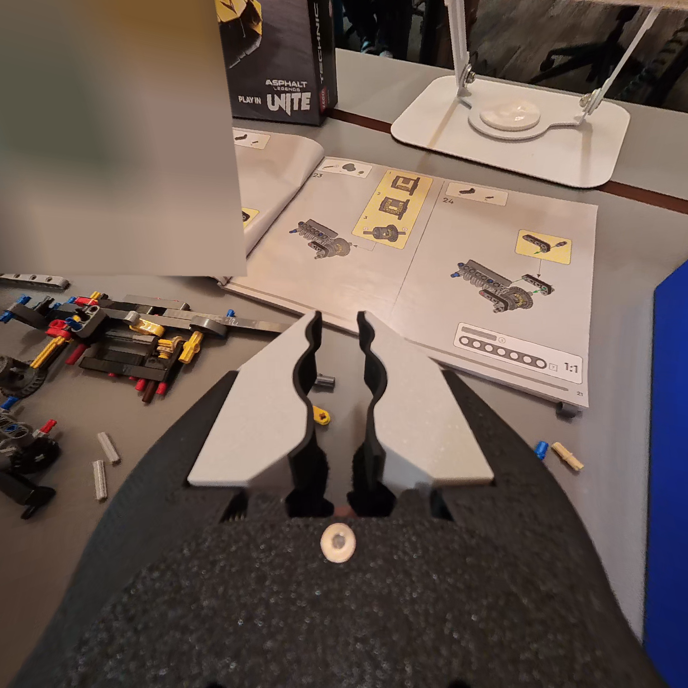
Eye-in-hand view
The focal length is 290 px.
The blue bin seen at [670, 447] or the spot at [487, 6]: which one is nearer the camera? blue bin seen at [670, 447]
Distance between the spot at [86, 326] and the spot at [645, 239] please
I need it in centimeters. Digits only. 43.2
camera to the spot at [54, 529] distance pls
I need it in centimeters. Digits only. 16.3
Q: distance between the spot at [54, 529] and the blue bin seen at [670, 447] in centimeters? Digits only. 33.9
what depth is the spot at [13, 337] at
I need it in centimeters. Digits only. 22.8
What's the straight distance from the spot at [438, 387] over to the spot at [13, 337] in centimeters? Digits only. 32.1
